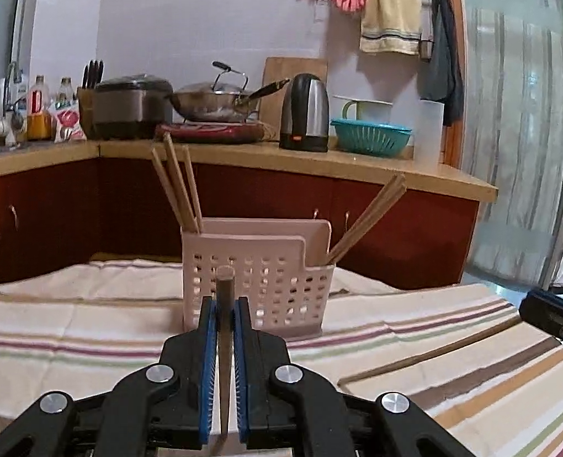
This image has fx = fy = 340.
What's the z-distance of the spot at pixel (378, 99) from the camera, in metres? roughly 1.240 m
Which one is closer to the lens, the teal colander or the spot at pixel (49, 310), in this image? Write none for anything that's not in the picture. the spot at pixel (49, 310)
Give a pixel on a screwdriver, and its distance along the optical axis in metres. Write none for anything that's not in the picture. none
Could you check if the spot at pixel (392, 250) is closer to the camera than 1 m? yes
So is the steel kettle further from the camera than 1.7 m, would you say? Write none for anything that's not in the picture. no
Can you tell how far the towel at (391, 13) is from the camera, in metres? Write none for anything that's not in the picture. roughly 1.030 m
